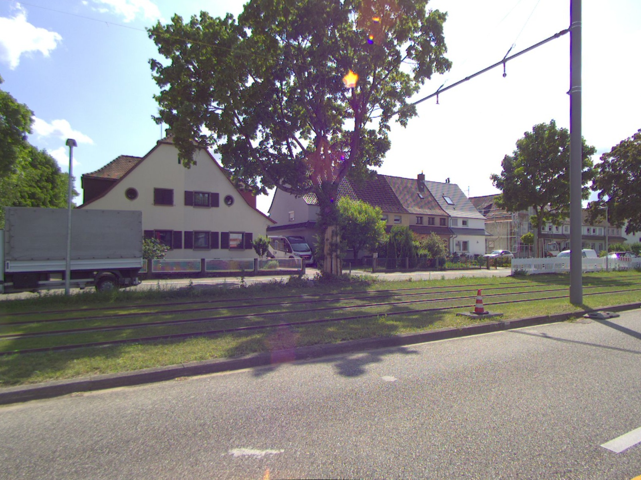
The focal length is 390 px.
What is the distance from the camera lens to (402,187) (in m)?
47.7

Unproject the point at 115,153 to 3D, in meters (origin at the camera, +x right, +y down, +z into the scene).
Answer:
(-15.13, -6.17, 29.20)

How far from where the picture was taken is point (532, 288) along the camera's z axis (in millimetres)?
14927

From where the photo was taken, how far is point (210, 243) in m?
28.7

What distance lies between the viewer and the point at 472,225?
49.7 m

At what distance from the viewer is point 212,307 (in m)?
10.1

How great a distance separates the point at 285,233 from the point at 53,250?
25.8 metres

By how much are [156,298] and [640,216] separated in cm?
3947

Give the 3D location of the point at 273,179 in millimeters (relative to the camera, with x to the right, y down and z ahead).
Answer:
(-1957, -2435, 16620)

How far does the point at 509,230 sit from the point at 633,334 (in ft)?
166

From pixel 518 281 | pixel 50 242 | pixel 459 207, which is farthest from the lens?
pixel 459 207

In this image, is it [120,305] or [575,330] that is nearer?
[575,330]

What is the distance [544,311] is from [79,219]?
44.5 ft

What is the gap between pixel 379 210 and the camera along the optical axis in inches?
1664

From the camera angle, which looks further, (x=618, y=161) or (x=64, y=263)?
(x=618, y=161)

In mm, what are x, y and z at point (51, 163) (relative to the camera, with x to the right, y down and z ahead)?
(-26766, -7377, 39276)

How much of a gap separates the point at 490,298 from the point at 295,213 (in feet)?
94.5

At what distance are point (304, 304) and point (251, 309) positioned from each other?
1.59 metres

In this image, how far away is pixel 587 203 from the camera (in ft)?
126

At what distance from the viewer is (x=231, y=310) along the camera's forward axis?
9.70 metres

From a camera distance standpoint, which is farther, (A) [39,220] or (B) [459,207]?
(B) [459,207]

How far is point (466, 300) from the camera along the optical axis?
38.5ft

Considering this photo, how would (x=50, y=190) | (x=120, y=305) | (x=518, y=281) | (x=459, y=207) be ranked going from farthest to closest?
(x=459, y=207)
(x=50, y=190)
(x=518, y=281)
(x=120, y=305)
